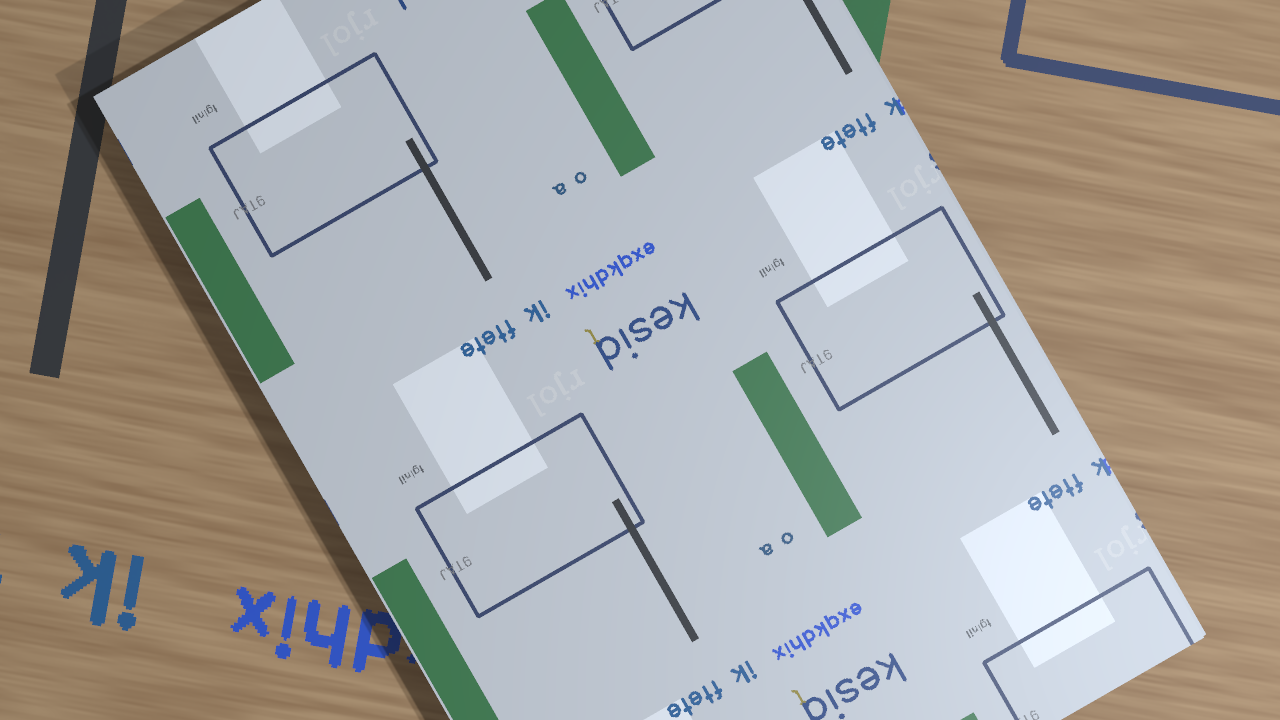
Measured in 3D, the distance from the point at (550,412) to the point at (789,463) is 5.3 cm.
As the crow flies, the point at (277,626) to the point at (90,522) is 5.0 cm.
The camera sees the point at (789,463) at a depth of 30.0 cm.
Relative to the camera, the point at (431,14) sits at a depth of 30.0 cm.
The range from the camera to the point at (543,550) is 30.0 cm.
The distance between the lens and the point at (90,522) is 32.5 cm.
